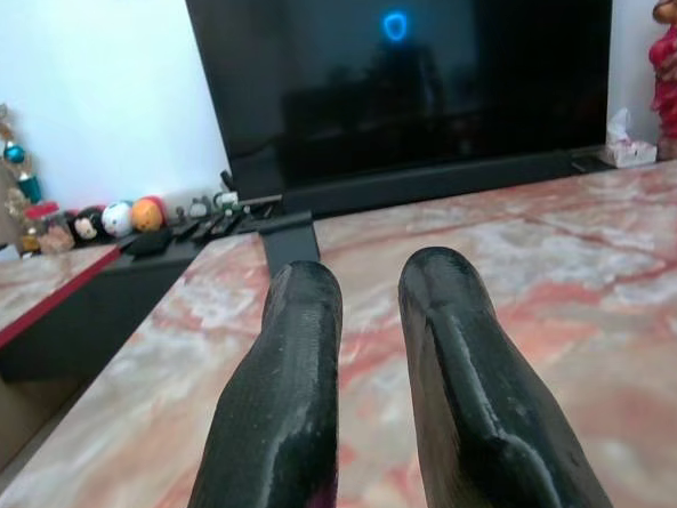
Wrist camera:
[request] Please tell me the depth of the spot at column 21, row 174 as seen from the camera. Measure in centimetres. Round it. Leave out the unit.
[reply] 156
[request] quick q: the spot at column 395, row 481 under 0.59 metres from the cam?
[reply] Yep
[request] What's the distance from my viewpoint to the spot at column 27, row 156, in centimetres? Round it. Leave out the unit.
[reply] 155
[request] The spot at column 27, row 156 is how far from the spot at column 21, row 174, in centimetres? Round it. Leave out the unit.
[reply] 6
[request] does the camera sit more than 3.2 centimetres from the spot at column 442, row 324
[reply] Yep
